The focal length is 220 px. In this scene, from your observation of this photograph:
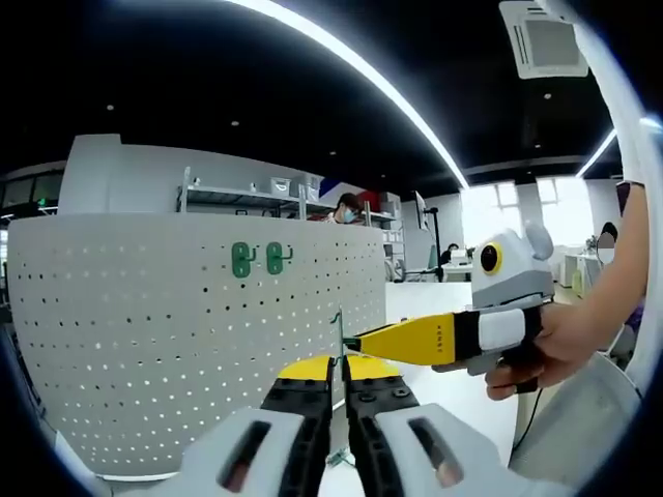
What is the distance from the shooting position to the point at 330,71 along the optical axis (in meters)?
1.621

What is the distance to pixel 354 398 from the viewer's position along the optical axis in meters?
0.065

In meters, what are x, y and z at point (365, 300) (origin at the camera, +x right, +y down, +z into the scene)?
(0.064, 0.100, 0.454)

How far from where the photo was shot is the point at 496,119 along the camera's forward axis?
87.00 inches

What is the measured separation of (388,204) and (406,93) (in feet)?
9.898

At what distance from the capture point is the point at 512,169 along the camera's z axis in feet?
12.146

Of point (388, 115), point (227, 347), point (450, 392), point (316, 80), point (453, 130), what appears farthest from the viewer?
point (453, 130)

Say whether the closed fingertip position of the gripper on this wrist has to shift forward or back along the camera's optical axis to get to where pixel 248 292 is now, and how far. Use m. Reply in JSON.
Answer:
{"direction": "forward", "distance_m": 0.141}

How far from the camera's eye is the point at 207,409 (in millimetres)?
196

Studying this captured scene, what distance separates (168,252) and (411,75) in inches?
102.96

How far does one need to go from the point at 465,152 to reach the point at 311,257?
14.531ft

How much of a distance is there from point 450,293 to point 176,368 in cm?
152.7

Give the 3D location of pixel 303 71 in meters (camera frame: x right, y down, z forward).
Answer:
(-0.311, -1.768, 1.572)

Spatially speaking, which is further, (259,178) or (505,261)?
(259,178)

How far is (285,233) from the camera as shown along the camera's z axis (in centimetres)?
31.3

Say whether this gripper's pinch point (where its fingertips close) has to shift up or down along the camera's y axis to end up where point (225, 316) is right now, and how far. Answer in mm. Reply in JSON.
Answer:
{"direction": "down", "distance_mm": 27}

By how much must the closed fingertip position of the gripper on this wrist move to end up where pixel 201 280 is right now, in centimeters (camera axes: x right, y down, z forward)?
(-15.3, -1.9, 9.6)

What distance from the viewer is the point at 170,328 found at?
185 millimetres

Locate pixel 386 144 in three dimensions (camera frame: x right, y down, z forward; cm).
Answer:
(84.9, -178.4, 319.9)

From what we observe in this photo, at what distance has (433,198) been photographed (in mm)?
5330

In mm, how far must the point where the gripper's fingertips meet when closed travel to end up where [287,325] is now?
203

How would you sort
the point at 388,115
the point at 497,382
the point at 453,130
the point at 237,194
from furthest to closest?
the point at 453,130
the point at 388,115
the point at 237,194
the point at 497,382

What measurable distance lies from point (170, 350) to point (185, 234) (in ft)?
0.450

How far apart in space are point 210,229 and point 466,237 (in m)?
5.806

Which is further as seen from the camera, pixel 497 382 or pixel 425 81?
pixel 425 81

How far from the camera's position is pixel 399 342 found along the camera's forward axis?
109 mm
